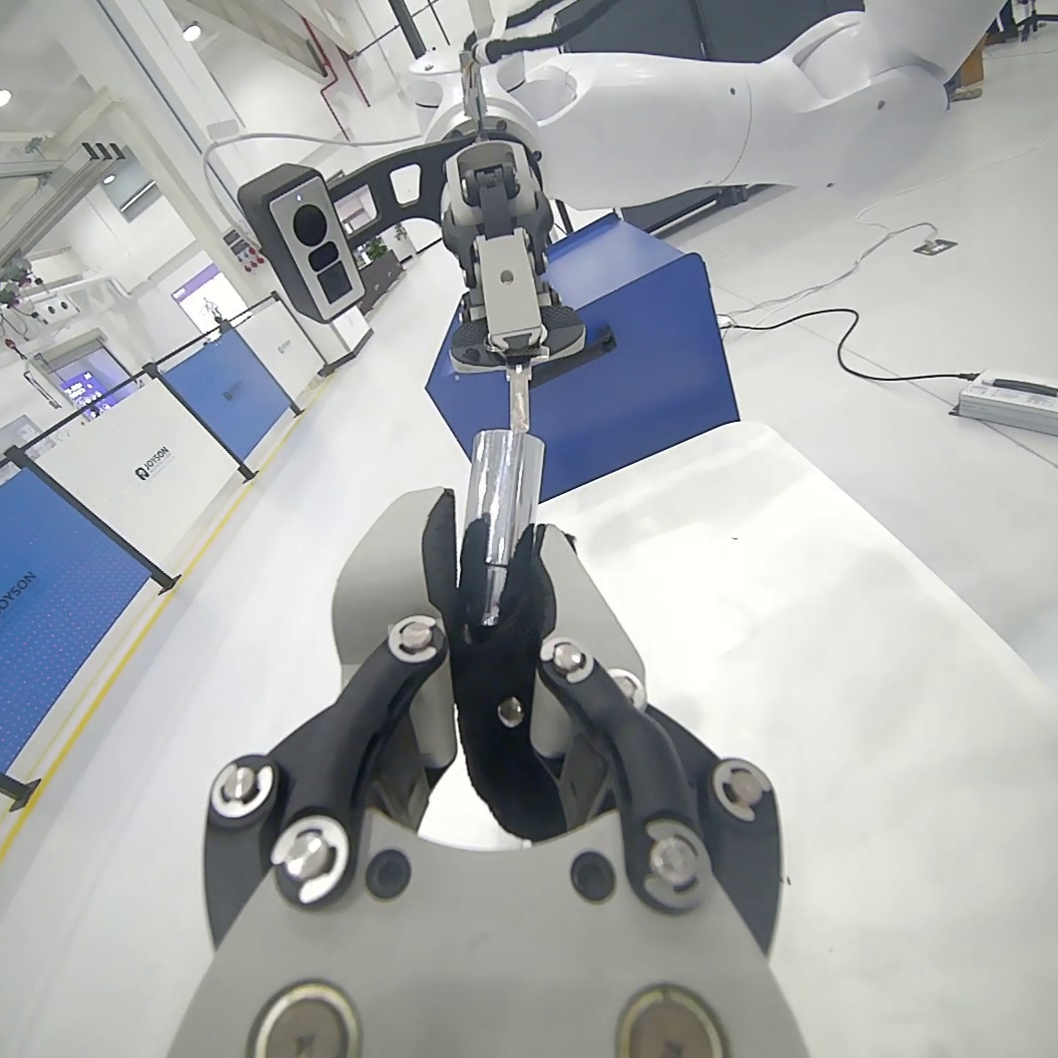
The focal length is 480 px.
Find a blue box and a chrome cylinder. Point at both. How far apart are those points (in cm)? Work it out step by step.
Blue box: at (664, 387), depth ≈ 67.8 cm
Chrome cylinder: at (504, 457), depth ≈ 12.4 cm
Difference in the image plane ≈ 30.5 cm
Depth difference = 67.8 - 12.4 = 55.4 cm
Total distance = sqrt(difference in the image plane^2 + depth difference^2) = sqrt(30.5^2 + 55.4^2) = 63.2 cm
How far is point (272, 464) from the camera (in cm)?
436.5
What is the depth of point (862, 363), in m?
1.559
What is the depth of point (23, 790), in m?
2.050
